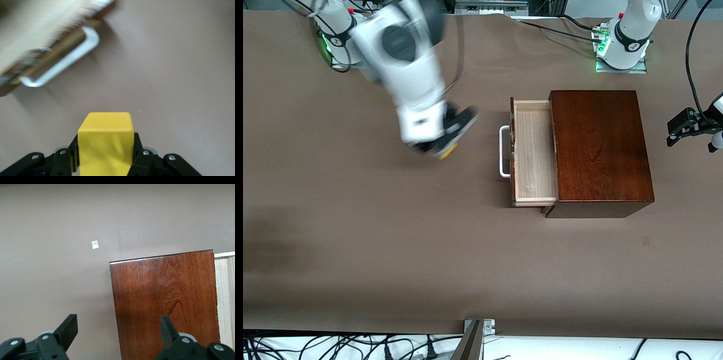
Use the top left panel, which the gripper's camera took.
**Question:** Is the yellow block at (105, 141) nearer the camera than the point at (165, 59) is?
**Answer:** Yes

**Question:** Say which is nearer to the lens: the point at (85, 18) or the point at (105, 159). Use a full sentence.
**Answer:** Out of the point at (85, 18) and the point at (105, 159), closest to the camera is the point at (105, 159).

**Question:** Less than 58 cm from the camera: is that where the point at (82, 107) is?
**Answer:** Yes

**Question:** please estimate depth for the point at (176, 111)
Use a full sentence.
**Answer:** The camera depth at the point at (176, 111) is 43 cm.

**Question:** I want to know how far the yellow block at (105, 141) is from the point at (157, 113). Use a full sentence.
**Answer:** distance from the yellow block at (105, 141) to the point at (157, 113) is roughly 33 cm

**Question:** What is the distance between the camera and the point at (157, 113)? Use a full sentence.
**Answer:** The distance between the lens and the point at (157, 113) is 43 cm.

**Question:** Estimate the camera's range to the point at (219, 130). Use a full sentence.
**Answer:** Along the camera's viewing axis, the point at (219, 130) is 44 cm out.

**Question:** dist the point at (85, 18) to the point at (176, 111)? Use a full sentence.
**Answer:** A straight line from the point at (85, 18) to the point at (176, 111) would be 36 cm long.

